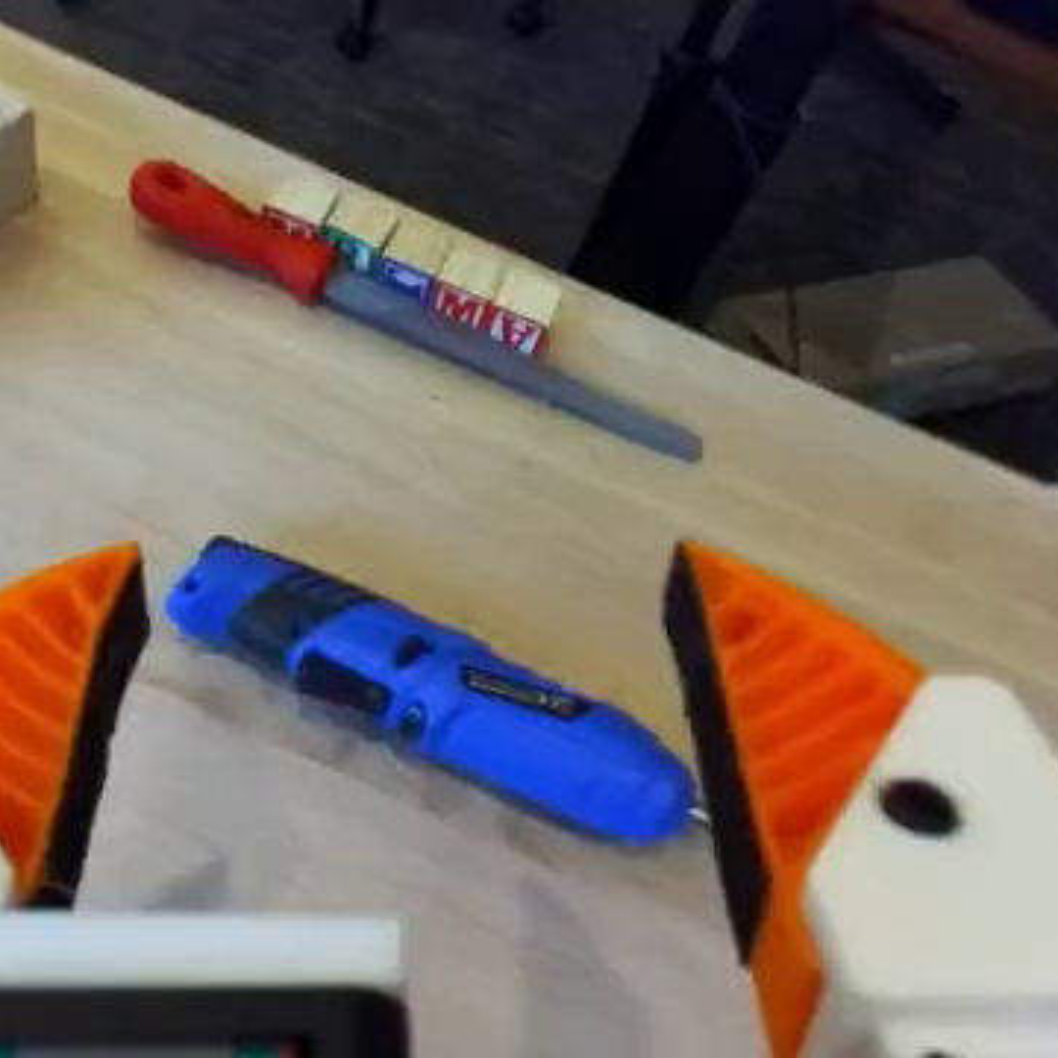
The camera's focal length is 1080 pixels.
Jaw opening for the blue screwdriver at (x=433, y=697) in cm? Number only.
4.7

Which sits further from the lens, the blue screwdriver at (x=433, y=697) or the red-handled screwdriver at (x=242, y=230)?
red-handled screwdriver

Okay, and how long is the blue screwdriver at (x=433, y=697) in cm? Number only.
20.2

